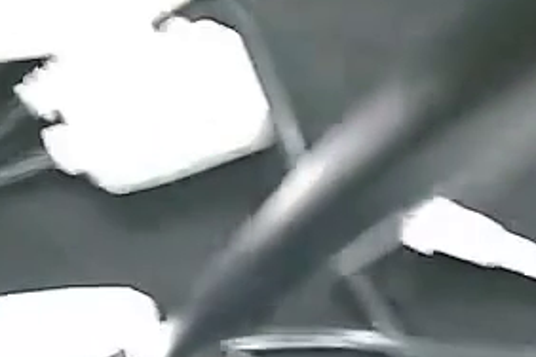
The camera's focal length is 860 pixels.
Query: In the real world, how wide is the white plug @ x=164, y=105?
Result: approx. 4.2 centimetres
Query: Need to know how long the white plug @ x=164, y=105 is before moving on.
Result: approx. 6.2 centimetres
